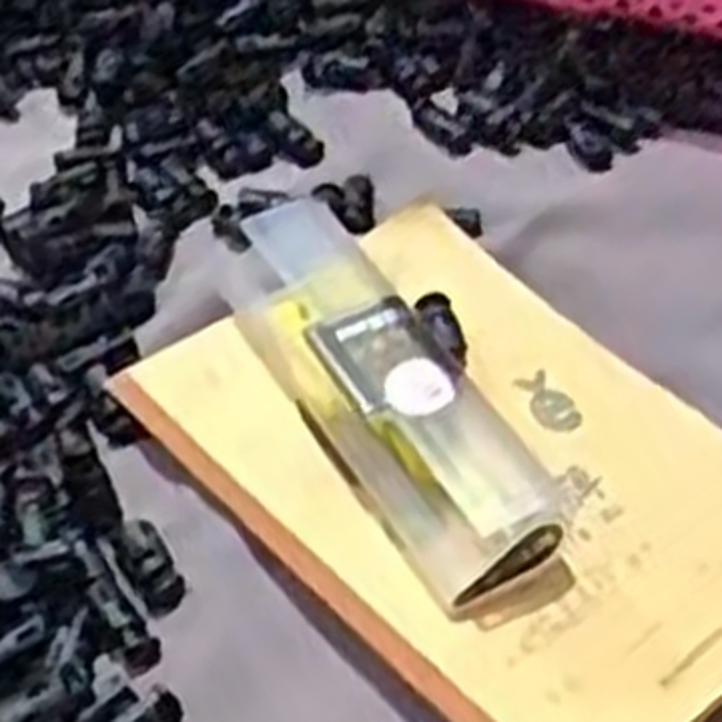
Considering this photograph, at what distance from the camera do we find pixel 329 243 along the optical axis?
516 millimetres

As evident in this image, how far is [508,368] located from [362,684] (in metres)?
0.131

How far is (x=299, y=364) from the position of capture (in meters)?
0.505

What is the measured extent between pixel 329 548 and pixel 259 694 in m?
0.048

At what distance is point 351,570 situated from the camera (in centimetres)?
46.0

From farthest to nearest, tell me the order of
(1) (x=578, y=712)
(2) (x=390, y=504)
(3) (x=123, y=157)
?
1. (3) (x=123, y=157)
2. (2) (x=390, y=504)
3. (1) (x=578, y=712)

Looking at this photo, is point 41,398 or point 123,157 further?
point 123,157

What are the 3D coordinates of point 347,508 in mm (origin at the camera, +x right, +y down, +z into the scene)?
(-4, 46, 476)

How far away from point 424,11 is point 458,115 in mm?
58

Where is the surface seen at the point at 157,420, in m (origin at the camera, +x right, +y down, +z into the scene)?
(-0.066, 0.019, 0.495)

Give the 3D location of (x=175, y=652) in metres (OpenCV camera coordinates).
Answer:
(-0.054, 0.084, 0.451)

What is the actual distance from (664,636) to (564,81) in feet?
0.832

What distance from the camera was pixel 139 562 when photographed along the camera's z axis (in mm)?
464

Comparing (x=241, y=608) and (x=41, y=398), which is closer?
(x=241, y=608)

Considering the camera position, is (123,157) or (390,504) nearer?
(390,504)

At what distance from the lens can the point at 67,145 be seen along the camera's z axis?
1.971 feet

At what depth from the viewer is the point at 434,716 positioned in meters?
0.431

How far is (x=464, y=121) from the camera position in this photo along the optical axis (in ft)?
1.977

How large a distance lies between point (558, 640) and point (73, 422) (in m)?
0.172

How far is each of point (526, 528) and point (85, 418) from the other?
149mm

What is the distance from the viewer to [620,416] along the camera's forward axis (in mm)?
508

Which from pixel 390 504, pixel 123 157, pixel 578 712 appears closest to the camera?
pixel 578 712

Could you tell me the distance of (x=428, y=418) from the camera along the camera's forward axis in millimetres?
460
